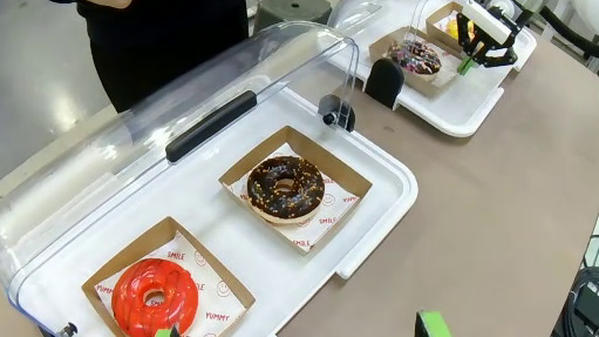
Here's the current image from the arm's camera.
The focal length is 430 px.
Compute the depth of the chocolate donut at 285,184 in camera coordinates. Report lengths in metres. Roughly 0.505 metres
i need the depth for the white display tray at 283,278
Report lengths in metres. Roughly 0.468 metres
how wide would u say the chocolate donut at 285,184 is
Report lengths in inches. Roughly 3.5 inches
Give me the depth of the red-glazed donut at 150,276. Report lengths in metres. Roughly 0.421 metres
